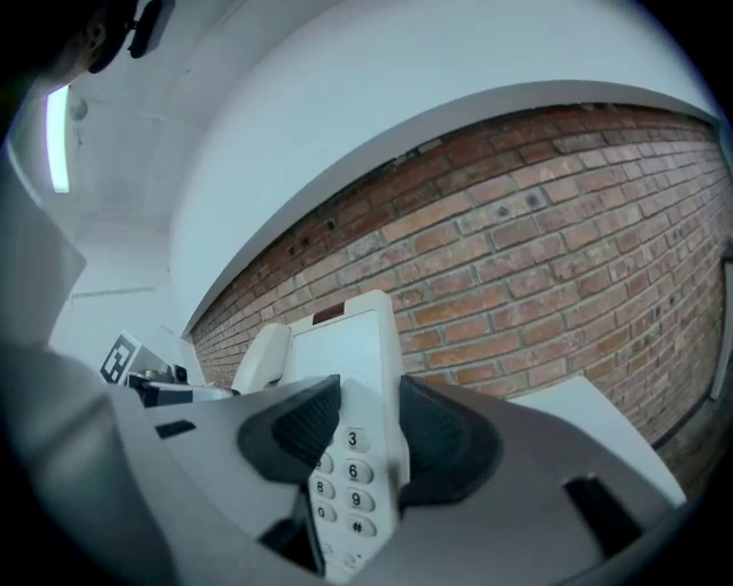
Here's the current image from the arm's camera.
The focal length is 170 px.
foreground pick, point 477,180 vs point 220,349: point 477,180
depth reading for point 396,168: 43 cm
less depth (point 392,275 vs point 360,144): point 360,144
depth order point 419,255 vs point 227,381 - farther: point 227,381
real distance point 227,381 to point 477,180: 192 cm
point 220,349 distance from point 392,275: 145 cm
